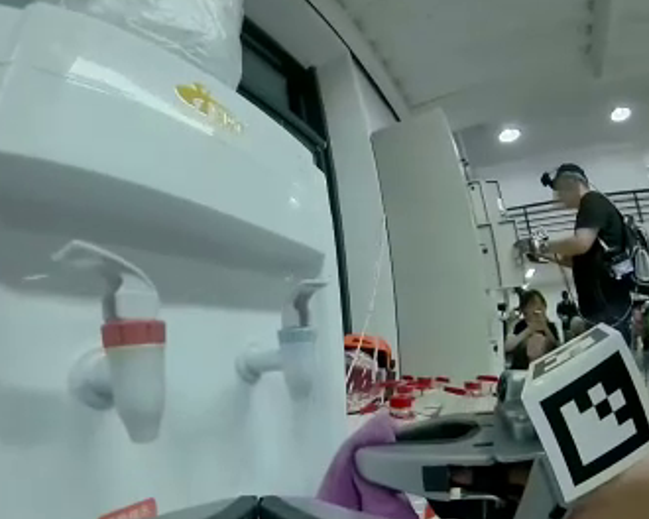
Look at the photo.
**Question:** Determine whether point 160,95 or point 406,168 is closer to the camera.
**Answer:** Of the two, point 160,95 and point 406,168, the one nearest the camera is point 160,95.

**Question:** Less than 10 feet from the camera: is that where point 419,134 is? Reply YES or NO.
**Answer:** YES

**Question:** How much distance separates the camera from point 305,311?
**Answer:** The depth of point 305,311 is 0.6 feet.

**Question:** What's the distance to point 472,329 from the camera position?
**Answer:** Point 472,329 lies at roughly 4.2 feet from the camera.

